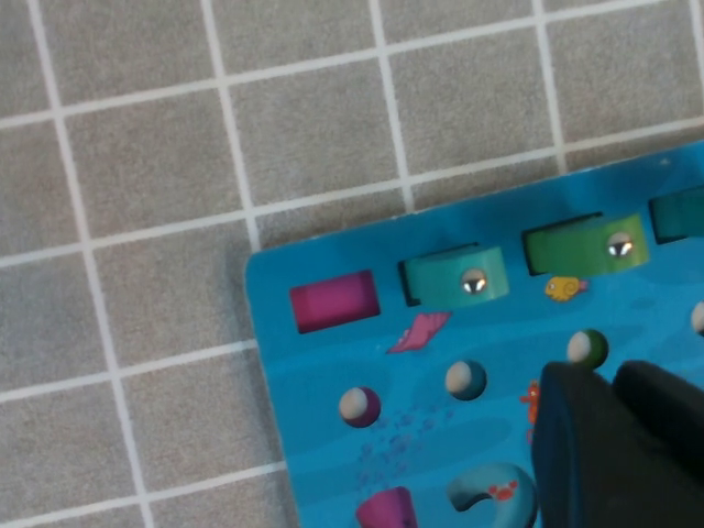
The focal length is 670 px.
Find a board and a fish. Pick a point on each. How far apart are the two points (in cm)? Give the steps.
Board: at (429, 433), depth ≈ 20.5 cm
Fish: at (561, 288), depth ≈ 20.4 cm
Offset in the image plane ≈ 6.0 cm
Depth offset = 20.5 - 20.4 = 0.1 cm
Straight-line distance = √(offset in the image plane² + depth offset²) = √(6.0² + 0.1²) = 6.0 cm
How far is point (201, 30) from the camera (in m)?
0.20
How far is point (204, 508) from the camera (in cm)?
20.8
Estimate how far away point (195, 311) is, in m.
0.20
